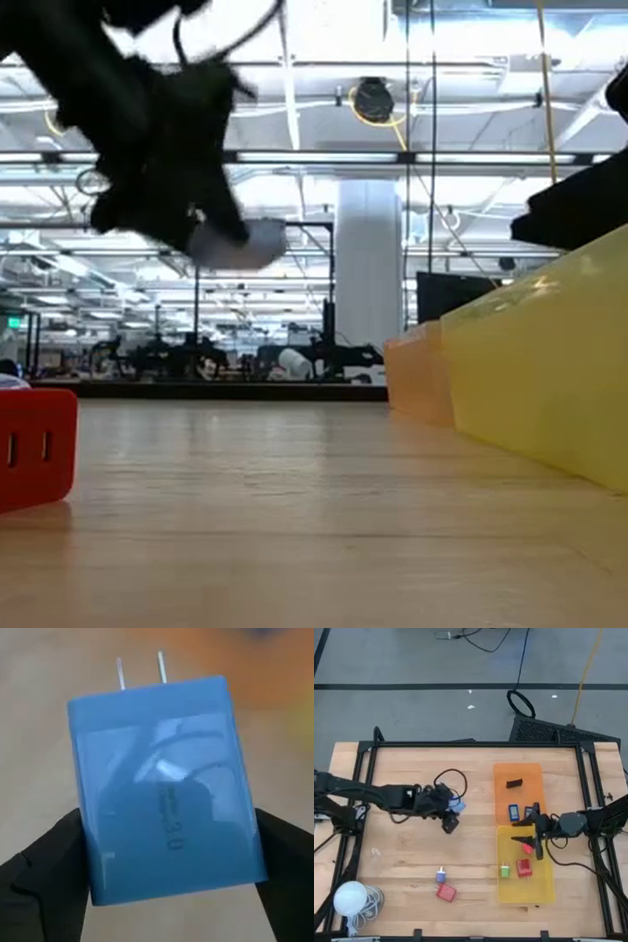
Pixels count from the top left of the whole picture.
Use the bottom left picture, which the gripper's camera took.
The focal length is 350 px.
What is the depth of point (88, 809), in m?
0.090
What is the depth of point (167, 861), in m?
0.087
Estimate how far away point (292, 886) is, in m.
0.077
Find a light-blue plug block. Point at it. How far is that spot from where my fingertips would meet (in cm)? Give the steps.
Where the fingertips would meet: at (167, 820), depth: about 11.0 cm
Light-blue plug block: at (163, 795), depth: about 9.0 cm
Forward = object depth - fingertip depth = 9.0 - 11.0 = -2.0 cm
Right of the fingertips: about -0.3 cm
Down from the fingertips: about -1.0 cm
Distance = sqrt(forward^2 + right^2 + down^2) = sqrt((-2.0)^2 + (-0.3)^2 + (-1.0)^2) = 2.3 cm
